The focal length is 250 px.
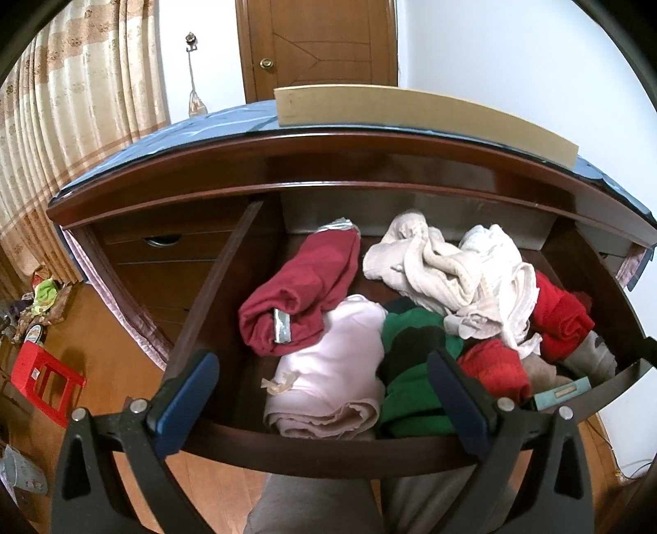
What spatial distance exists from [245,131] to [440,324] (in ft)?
0.682

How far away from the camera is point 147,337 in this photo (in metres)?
0.492

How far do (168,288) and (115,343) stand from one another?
978 millimetres

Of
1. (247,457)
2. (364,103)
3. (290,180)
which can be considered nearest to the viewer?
(247,457)

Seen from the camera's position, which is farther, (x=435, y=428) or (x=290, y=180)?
(x=290, y=180)

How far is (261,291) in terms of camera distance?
0.168m

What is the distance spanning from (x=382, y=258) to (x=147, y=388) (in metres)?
1.044

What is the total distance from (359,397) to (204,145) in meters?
0.223

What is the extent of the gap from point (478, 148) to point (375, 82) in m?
1.448

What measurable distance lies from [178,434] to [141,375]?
43.15 inches

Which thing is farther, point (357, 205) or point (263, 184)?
point (357, 205)

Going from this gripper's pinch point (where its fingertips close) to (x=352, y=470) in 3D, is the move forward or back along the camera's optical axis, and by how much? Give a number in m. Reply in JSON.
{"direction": "back", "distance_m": 0.058}

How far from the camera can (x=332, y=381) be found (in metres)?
0.150

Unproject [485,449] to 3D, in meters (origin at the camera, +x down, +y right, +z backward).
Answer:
(0.051, 0.049, -0.051)

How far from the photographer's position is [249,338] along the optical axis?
172 mm

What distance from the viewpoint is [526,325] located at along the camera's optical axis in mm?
160

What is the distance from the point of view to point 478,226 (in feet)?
0.756

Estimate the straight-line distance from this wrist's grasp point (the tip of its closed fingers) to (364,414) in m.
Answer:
0.046

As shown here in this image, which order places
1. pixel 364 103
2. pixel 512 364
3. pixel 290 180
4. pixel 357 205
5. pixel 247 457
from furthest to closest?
pixel 357 205 → pixel 290 180 → pixel 364 103 → pixel 512 364 → pixel 247 457

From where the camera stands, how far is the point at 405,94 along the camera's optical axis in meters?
0.140

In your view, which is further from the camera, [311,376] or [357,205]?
[357,205]

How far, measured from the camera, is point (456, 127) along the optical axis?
152 millimetres

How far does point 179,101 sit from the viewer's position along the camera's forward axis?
0.917 meters

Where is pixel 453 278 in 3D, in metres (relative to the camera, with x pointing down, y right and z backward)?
(-0.002, 0.100, -0.174)

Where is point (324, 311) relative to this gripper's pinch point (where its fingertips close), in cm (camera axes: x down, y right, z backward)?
(-1.1, 0.2, -6.4)

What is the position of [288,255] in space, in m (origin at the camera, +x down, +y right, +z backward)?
(-0.029, -0.039, -0.283)

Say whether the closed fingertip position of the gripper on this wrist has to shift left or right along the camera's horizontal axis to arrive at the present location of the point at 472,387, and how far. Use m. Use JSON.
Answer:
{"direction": "right", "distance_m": 0.054}
